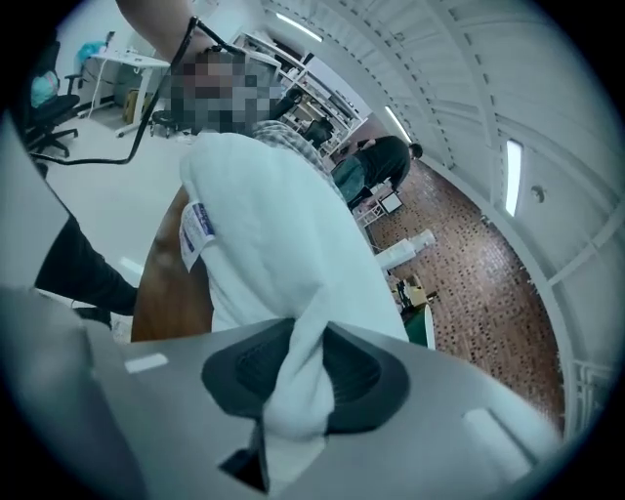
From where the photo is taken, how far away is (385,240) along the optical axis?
130.18 inches

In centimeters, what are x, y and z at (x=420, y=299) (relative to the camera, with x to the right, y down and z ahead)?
(172.5, 84.3, 199.3)

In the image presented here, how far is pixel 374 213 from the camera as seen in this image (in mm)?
3584

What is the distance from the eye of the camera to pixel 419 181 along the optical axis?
10.194ft

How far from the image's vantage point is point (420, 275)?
2.42m

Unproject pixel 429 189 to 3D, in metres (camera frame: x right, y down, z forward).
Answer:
(2.746, -1.325, 2.840)

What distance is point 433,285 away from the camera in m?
2.17

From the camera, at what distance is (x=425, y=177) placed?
118.69 inches

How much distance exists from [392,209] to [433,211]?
3.062ft

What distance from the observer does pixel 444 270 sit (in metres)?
2.11

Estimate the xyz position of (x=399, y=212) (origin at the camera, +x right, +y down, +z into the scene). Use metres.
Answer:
(2.135, -0.827, 3.271)

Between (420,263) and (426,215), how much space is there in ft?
3.58

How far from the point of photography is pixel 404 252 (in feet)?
8.12

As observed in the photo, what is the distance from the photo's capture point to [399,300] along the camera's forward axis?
7.213 ft
